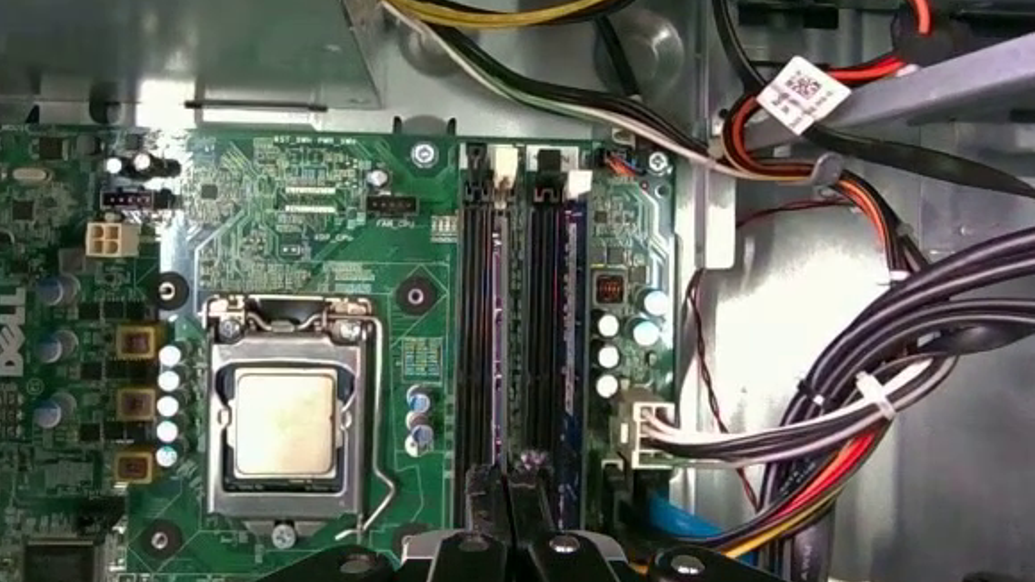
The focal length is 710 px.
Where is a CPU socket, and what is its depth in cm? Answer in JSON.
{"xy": [291, 395], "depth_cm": 20.9}
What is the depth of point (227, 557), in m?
0.213
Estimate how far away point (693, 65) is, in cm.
23.3
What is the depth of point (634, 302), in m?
0.217
